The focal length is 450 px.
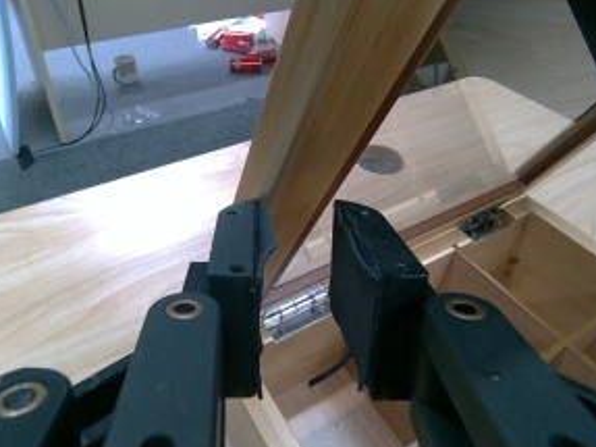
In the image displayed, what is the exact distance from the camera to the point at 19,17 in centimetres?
123.5

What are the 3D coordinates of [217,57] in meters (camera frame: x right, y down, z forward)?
(-0.397, -0.810, 2.153)

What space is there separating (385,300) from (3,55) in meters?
1.66

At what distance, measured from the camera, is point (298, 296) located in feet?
0.75

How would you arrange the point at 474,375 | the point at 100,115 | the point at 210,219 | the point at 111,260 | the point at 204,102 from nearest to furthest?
the point at 474,375
the point at 111,260
the point at 210,219
the point at 100,115
the point at 204,102

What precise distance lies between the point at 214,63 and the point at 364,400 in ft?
6.79

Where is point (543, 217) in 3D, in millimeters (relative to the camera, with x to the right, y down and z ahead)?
(152, -4, 295)

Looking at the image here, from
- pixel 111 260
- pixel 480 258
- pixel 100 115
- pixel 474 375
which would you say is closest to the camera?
pixel 474 375

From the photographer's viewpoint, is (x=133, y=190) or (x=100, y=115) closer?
(x=133, y=190)

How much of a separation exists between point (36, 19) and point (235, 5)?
2.260ft

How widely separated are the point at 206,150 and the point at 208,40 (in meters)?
0.99

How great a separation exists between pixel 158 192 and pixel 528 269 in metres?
0.29

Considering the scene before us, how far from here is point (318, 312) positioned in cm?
22.8

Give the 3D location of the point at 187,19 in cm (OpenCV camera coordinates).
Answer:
(-38.7, -71.4, 153.4)

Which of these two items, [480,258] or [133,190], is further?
[133,190]

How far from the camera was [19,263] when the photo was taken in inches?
12.54

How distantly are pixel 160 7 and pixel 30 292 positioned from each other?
1.40 meters

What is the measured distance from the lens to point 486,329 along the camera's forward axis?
0.225ft

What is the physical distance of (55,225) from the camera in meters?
0.35

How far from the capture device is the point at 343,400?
0.27 m

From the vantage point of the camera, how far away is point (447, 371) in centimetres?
6.6

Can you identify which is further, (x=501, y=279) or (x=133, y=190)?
(x=133, y=190)

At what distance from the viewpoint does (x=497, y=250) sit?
299 mm
